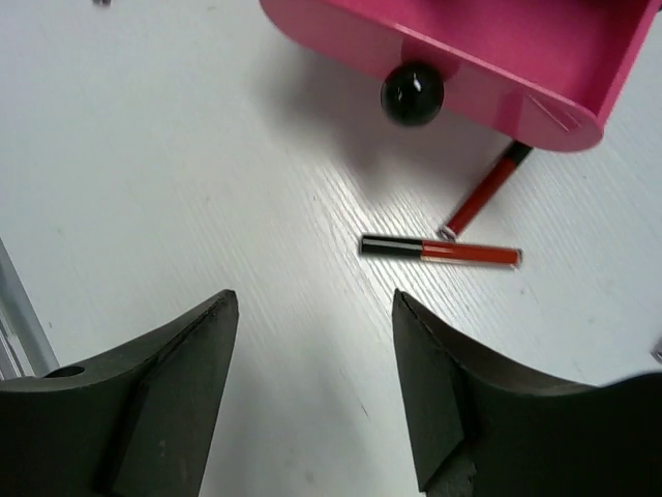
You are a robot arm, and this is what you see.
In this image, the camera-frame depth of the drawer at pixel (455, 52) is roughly 176 mm.
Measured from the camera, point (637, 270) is 268 mm away.
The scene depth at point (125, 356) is 85 mm.
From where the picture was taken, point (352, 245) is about 269 mm away.
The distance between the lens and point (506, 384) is 67 mm.
